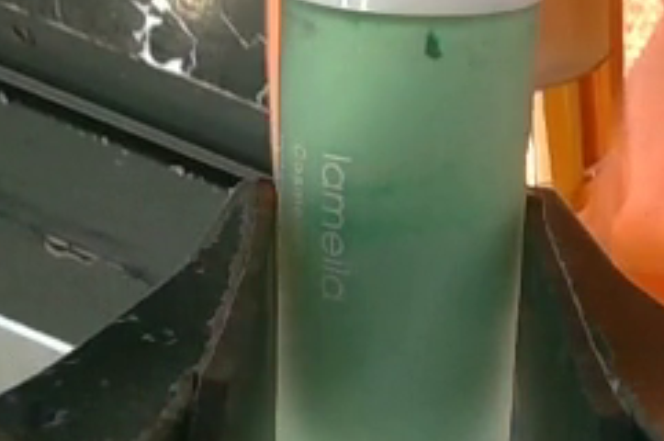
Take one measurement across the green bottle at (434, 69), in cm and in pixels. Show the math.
Real size ≈ 2.8 cm
Edge pixels: (282, 63), (533, 73)
Apparent size = sqrt((533 - 282)^2 + (73 - 63)^2) = 251 px
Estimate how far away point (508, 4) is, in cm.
11.6
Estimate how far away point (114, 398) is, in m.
0.08
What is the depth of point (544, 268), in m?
0.11
